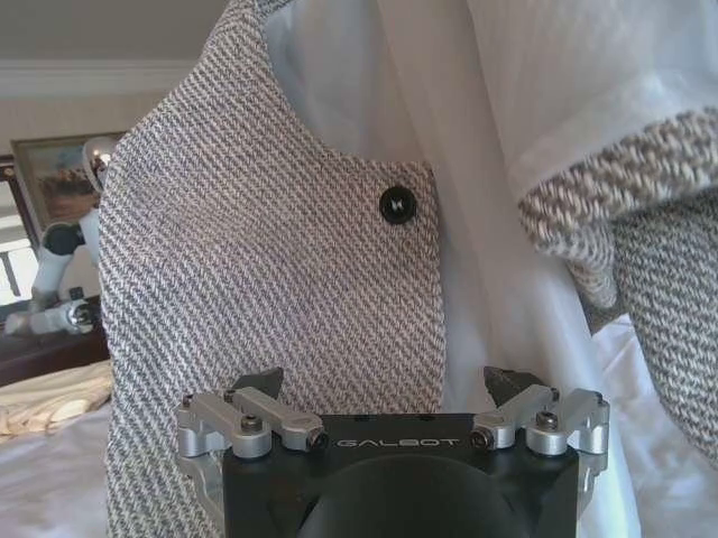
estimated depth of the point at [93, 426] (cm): 93.1
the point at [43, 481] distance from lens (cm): 69.8
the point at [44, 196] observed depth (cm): 298.9
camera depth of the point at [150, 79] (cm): 344.1
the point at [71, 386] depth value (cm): 113.8
